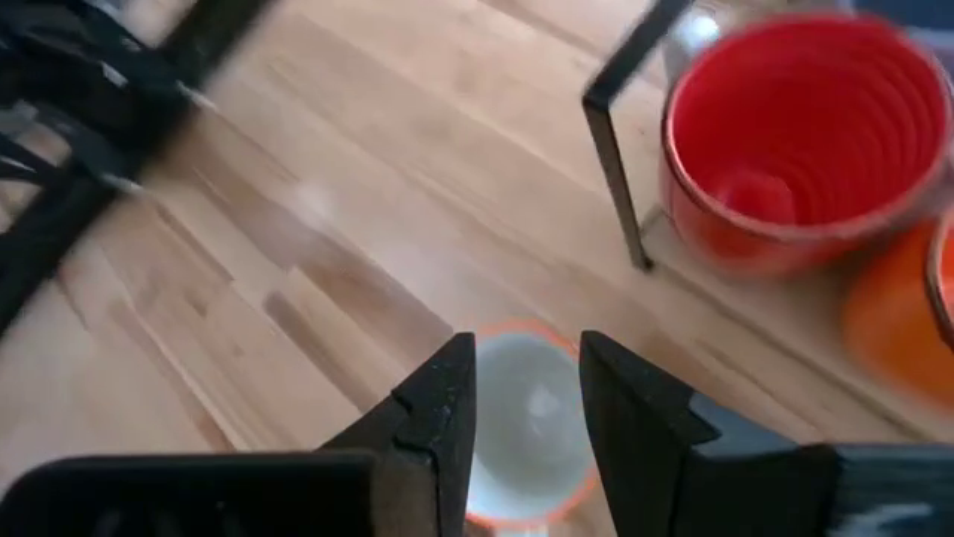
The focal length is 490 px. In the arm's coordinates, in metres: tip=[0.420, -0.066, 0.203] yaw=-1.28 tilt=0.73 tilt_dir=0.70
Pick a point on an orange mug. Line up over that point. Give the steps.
Orange mug: at (899, 328)
Where the gripper would land: (615, 397)
Offset right in the picture: about 0.106 m
Offset up in the picture: about 0.015 m
Picture right, in the arm's axes = (cos(yaw), sin(yaw)) = (cos(-1.28), sin(-1.28)) = (0.287, -0.958)
Picture up, in the arm's axes = (-sin(yaw), cos(yaw)) = (0.958, 0.287)
Move = offset right * picture right + offset up * picture up = 0.106 * (0.287, -0.958) + 0.015 * (0.958, 0.287) = (0.045, -0.097) m
Target = tip + move = (0.420, -0.066) + (0.045, -0.097) = (0.465, -0.163) m
Length of the move = sqrt(0.045^2 + (-0.097)^2) = 0.107 m
Lined up already (within 0.02 m)? 0.107 >= 0.02, so no
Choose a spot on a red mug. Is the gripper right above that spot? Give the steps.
Red mug: at (807, 118)
Where the gripper would land: (615, 397)
Offset right in the picture: about 0.093 m
Offset up in the picture: about 0.101 m
Picture right, in the arm's axes = (cos(yaw), sin(yaw)) = (cos(-1.28), sin(-1.28)) = (0.287, -0.958)
Picture up, in the arm's axes = (-sin(yaw), cos(yaw)) = (0.958, 0.287)
Move = offset right * picture right + offset up * picture up = 0.093 * (0.287, -0.958) + 0.101 * (0.958, 0.287) = (0.123, -0.060) m
Target = tip + move = (0.420, -0.066) + (0.123, -0.060) = (0.543, -0.126) m
Length of the move = sqrt(0.123^2 + (-0.060)^2) = 0.137 m
Lined up (within 0.02 m)? 0.137 >= 0.02, so no
